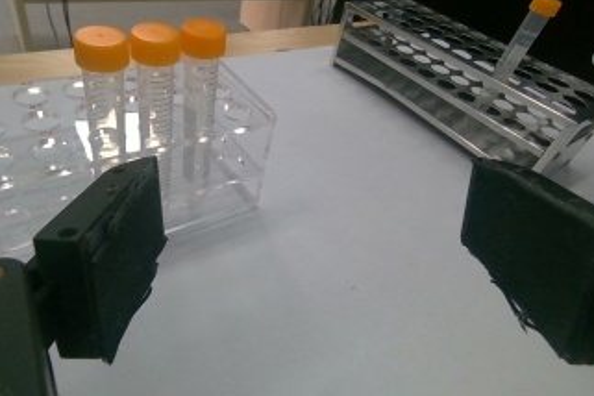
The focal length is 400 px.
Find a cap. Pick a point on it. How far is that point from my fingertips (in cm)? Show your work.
Where the fingertips would meet: pixel (307, 181), depth ≈ 11.2 cm
Cap: pixel (100, 52), depth ≈ 15.5 cm
Ahead = object depth - fingertip depth = 15.5 - 11.2 = 4.3 cm
Right of the fingertips ≈ -7.6 cm
Down from the fingertips ≈ -4.9 cm
Distance = √(ahead² + right² + down²) = √(4.3² + (-7.6)² + (-4.9)²) = 10.0 cm
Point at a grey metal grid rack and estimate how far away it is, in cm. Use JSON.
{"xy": [524, 119], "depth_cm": 32.6}
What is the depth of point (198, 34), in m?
0.18
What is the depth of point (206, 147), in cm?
21.9
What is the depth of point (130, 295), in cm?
7.7
